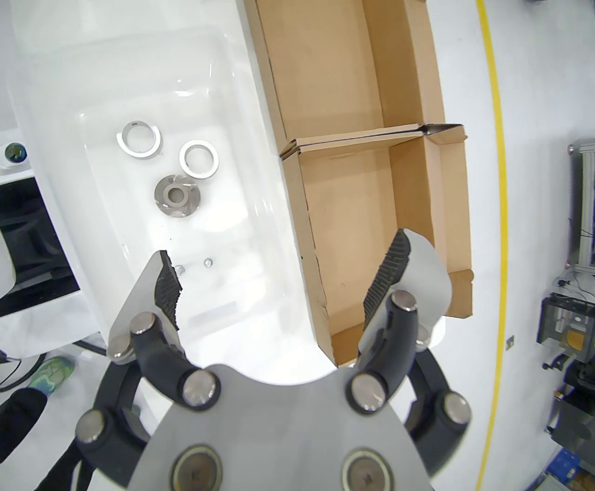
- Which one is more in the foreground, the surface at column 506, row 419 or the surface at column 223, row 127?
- The surface at column 223, row 127.
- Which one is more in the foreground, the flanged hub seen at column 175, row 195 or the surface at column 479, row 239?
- The flanged hub seen at column 175, row 195.
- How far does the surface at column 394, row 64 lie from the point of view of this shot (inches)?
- 13.2 inches.
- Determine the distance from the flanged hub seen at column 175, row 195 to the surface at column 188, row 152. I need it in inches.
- 2.4 inches.
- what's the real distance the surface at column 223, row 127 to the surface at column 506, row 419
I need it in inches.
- 141.7 inches.
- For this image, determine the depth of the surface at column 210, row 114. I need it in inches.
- 11.8 inches.
